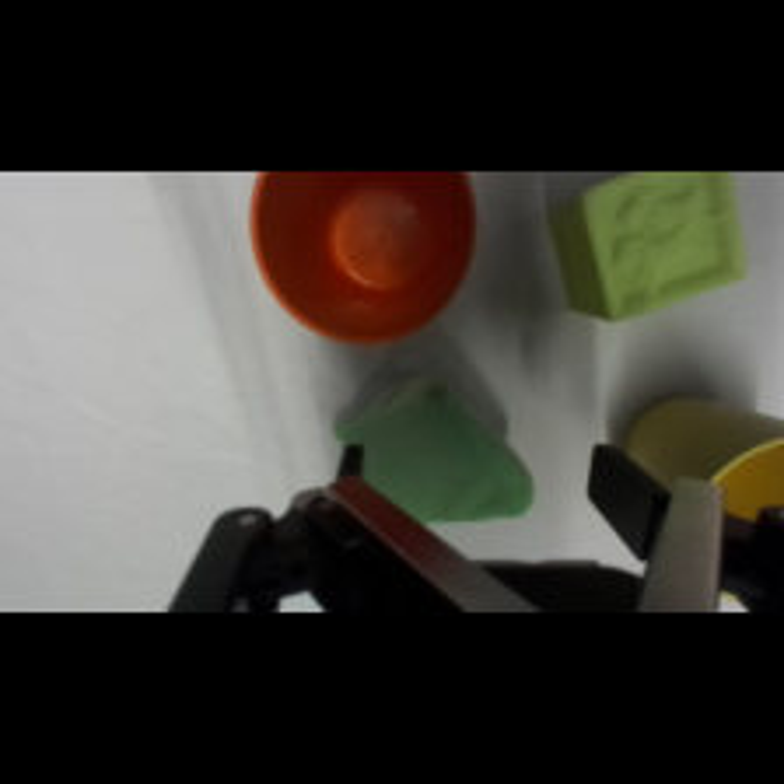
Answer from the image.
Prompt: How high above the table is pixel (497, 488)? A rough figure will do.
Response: 6 cm

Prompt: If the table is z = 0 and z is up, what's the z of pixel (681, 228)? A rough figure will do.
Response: 5 cm

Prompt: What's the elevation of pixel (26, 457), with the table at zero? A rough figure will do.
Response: 0 cm

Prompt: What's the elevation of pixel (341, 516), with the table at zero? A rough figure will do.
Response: 15 cm

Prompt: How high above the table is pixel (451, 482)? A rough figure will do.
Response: 5 cm

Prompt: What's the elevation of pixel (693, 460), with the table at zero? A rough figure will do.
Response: 6 cm

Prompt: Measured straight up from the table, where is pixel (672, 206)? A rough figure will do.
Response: 5 cm

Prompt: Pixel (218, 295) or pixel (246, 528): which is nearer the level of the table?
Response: pixel (218, 295)

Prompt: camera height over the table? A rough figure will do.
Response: 24 cm

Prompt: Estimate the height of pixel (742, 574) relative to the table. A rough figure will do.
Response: 15 cm

